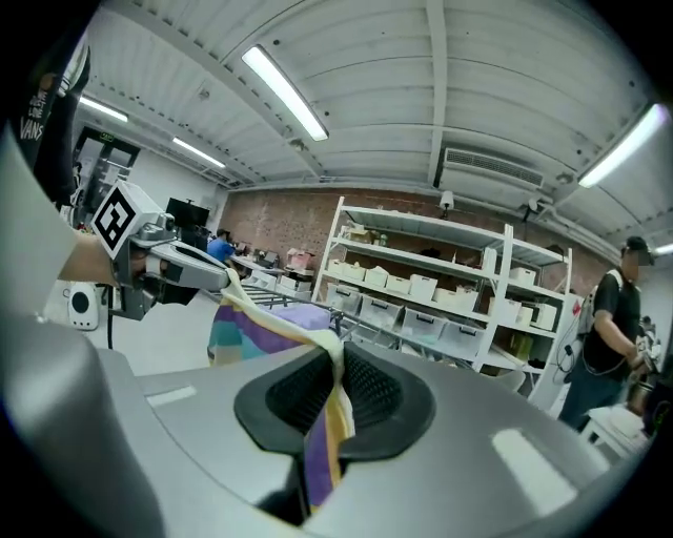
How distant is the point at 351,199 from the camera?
8.535ft

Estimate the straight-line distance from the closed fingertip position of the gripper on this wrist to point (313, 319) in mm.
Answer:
508

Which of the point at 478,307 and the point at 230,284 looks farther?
the point at 478,307

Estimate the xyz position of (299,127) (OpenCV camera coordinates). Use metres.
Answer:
(-0.567, -1.998, 1.824)

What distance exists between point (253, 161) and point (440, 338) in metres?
4.551

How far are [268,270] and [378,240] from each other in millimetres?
1814

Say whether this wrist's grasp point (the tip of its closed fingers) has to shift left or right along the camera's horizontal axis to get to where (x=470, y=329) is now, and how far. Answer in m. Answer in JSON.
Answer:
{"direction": "right", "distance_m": 1.238}

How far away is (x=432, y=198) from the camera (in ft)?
6.819

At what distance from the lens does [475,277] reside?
1522 mm

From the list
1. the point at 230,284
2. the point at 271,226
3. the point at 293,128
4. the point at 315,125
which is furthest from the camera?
the point at 271,226

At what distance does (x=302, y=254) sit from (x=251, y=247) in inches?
77.29

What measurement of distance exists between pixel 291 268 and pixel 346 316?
1752mm

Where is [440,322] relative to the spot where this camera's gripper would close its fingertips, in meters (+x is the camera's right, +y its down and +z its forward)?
(0.966, 0.474, 1.206)

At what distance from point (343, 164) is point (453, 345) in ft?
10.018

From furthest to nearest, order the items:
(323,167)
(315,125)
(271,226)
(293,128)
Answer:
(271,226) → (323,167) → (293,128) → (315,125)

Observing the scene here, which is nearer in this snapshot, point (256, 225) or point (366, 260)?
point (366, 260)

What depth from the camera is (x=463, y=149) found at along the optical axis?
1.360 m

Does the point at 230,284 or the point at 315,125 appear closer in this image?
the point at 230,284

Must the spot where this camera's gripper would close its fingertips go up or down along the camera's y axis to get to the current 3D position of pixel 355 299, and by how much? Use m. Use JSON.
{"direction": "down", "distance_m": 0.322}

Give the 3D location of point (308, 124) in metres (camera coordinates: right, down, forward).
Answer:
(-0.316, -1.499, 1.333)

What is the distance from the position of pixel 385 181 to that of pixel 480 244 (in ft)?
5.367

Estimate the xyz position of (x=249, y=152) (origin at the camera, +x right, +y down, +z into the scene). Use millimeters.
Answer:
(-1841, -2357, 2631)

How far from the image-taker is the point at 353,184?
98.50 inches

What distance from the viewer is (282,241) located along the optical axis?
3.120 metres

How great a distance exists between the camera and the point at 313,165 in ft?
8.477

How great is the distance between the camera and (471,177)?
1403mm

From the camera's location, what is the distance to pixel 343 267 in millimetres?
1879
